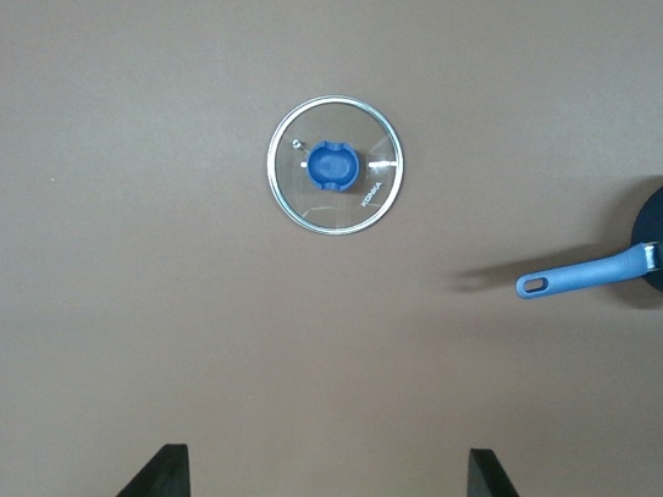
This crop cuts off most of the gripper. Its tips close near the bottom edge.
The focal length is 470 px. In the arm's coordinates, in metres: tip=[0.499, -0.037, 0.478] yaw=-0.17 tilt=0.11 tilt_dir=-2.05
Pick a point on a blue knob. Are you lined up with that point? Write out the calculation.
Blue knob: pixel (332, 163)
Spot straight below the gripper: (363, 275)
Gap right in the image ~ -0.030 m
Gap up in the image ~ 0.142 m
Image right, in the arm's axes = (cos(yaw), sin(yaw)) = (cos(-0.17), sin(-0.17)) = (0.986, -0.169)
Image up, in the arm's axes = (-sin(yaw), cos(yaw)) = (0.169, 0.986)
Move = gap right * image right + gap up * image up = -0.030 * (0.986, -0.169) + 0.142 * (0.169, 0.986) = (-0.006, 0.145) m
Target = tip + move = (0.499, -0.037) + (-0.006, 0.145) = (0.493, 0.108) m
Length of the move = sqrt((-0.006)**2 + 0.145**2) = 0.145 m
Lined up (within 0.02 m)? 0.145 >= 0.02, so no
